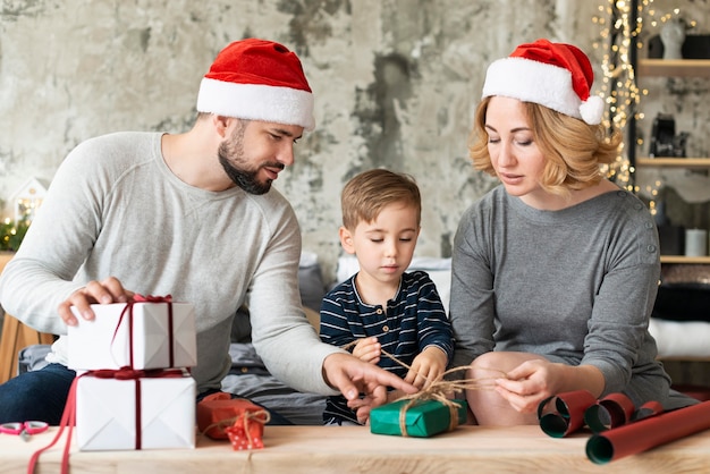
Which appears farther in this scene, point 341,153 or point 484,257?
point 341,153

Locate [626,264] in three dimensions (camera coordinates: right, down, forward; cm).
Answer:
(61, 6, 206)

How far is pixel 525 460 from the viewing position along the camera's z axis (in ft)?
4.50

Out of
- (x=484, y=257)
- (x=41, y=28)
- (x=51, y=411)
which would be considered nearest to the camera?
(x=51, y=411)

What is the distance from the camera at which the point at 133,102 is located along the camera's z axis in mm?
4516

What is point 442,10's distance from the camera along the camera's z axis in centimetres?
461

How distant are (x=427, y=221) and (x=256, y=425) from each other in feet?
10.8

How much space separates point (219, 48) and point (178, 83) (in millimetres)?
265

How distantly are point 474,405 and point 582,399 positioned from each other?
450 mm

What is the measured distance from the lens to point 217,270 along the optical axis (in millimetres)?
2092

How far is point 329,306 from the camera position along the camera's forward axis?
86.7 inches

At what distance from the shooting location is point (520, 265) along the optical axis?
2.16m

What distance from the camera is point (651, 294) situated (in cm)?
207

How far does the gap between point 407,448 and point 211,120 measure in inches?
41.5

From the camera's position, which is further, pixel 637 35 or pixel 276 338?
pixel 637 35

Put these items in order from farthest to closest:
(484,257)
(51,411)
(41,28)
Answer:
(41,28), (484,257), (51,411)

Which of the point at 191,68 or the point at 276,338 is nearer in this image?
the point at 276,338

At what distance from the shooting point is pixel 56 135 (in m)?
4.49

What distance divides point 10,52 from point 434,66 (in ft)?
6.81

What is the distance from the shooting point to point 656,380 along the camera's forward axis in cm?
214

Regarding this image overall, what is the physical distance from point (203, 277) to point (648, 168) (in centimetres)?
330

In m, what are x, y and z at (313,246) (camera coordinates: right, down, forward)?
(-0.21, 0.05, 4.62)

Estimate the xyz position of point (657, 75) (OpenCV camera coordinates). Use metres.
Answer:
(1.53, -0.82, 4.67)
